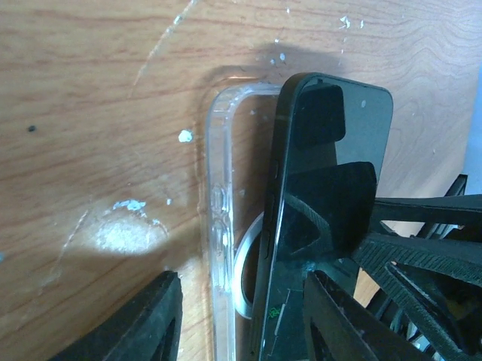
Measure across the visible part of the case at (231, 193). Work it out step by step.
Actual span: about 9.5 cm
Edge pixels: (213, 328), (246, 84)
Apparent span = sqrt((246 - 213)^2 + (328 - 84)^2) = 246 px
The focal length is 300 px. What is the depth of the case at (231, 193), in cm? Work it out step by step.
Depth = focal length * actual span / apparent span = 300 * 9.5 / 246 = 11.6 cm
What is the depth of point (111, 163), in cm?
7.6
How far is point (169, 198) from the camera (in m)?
0.090
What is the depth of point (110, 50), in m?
0.071
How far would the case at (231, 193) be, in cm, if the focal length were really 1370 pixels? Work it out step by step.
Depth = focal length * actual span / apparent span = 1370 * 9.5 / 246 = 52.9 cm
